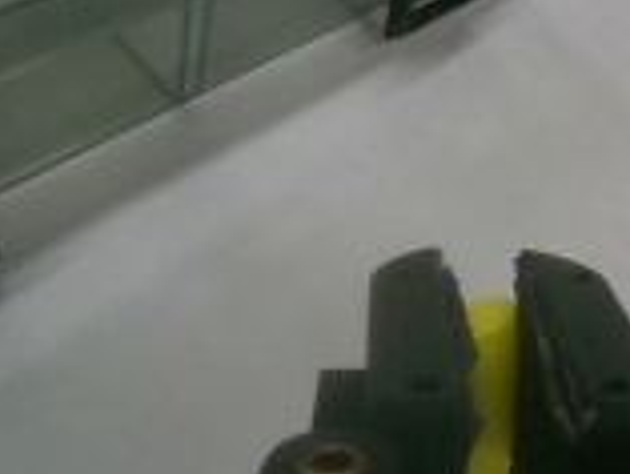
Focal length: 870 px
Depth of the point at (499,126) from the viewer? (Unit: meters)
0.19 m
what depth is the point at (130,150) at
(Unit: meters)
0.16 m
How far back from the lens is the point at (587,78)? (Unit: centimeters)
20 cm
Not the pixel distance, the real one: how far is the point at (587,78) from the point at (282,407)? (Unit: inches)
4 in
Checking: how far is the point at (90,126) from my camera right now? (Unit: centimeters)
15 cm
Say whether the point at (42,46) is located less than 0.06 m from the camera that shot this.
no
